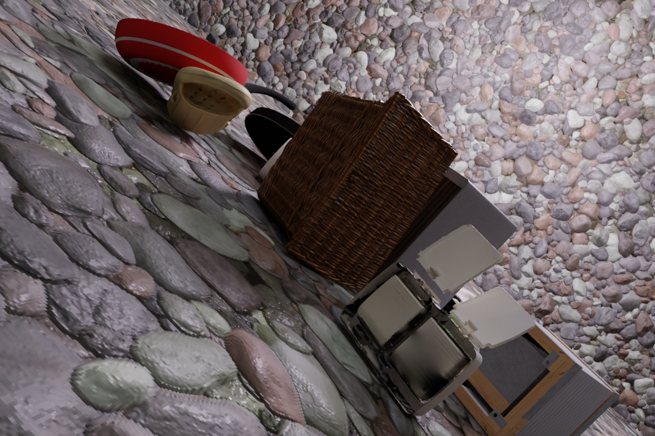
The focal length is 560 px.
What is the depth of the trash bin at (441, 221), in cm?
87.8
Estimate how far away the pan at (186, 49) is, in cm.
95.0
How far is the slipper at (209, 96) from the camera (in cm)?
86.5
